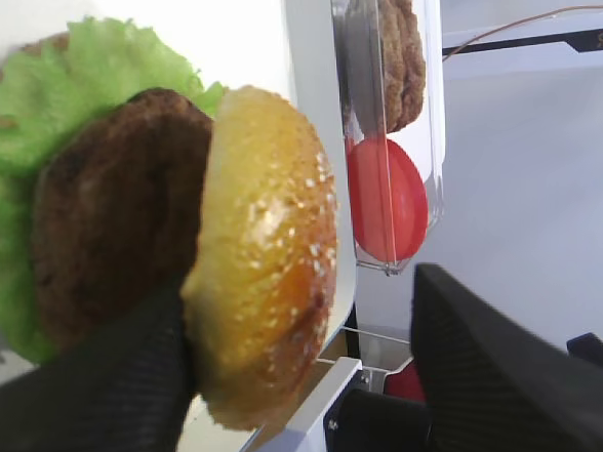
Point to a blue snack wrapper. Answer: I can't spot any blue snack wrapper.
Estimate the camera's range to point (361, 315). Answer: 220.9 centimeters
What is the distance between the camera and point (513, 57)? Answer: 98.7 centimeters
